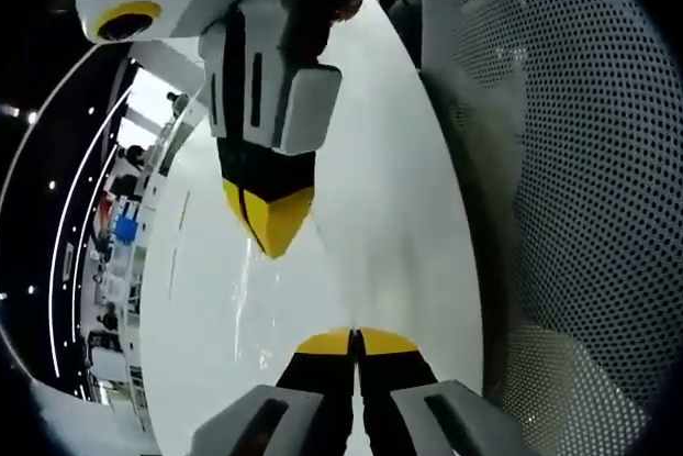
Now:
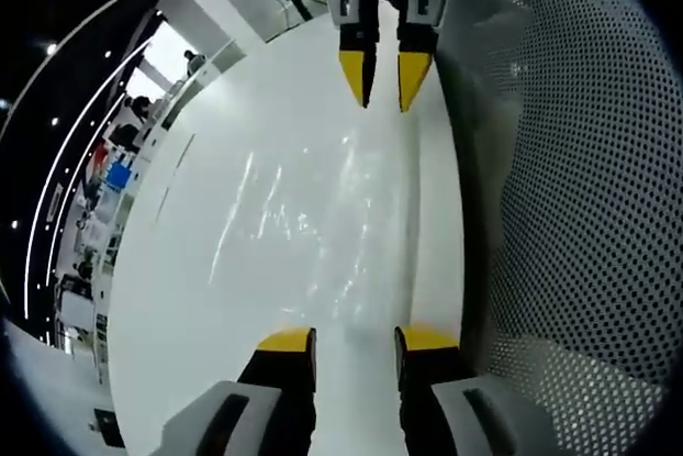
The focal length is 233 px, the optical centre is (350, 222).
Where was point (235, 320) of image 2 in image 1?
[254, 372]
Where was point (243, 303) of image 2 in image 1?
[258, 355]
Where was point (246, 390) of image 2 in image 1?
on the gripper
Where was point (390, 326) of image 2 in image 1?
hidden
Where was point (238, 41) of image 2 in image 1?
hidden
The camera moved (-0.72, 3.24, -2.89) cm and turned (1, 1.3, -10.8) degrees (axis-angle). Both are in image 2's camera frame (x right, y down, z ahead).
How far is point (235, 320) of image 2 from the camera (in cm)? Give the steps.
In image 1: (254, 372)
Lens distortion: too large to triangulate
Depth by eye ≈ 22.0 cm
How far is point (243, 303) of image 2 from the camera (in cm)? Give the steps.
In image 1: (258, 355)
Lens distortion: too large to triangulate
Depth by eye ≈ 22.4 cm
